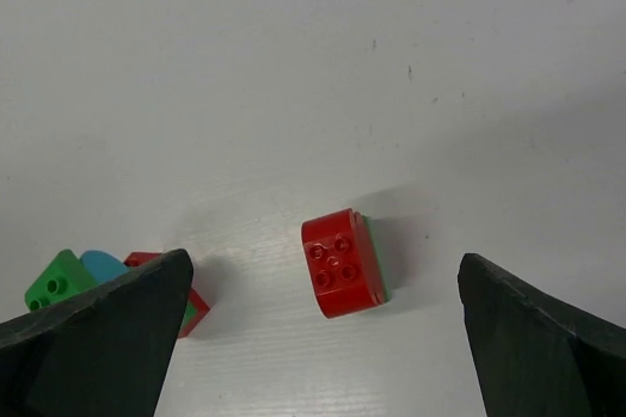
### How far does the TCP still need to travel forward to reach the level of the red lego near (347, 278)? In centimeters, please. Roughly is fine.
About 6 centimeters.

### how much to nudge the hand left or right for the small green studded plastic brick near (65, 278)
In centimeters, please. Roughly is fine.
15 centimeters to the left or so.

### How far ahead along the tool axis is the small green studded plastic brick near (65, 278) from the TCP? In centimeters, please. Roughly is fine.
Around 6 centimeters forward.

